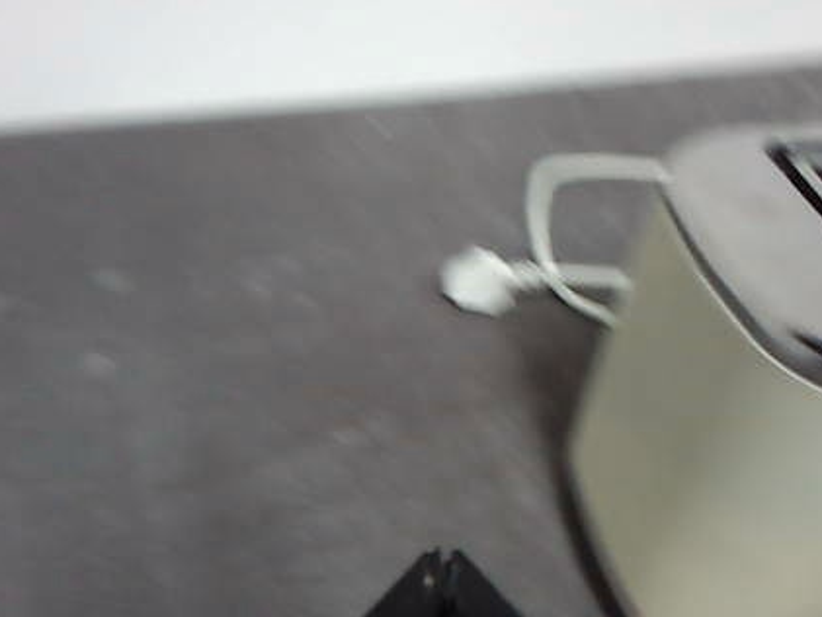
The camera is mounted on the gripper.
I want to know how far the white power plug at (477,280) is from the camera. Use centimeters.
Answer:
53.0
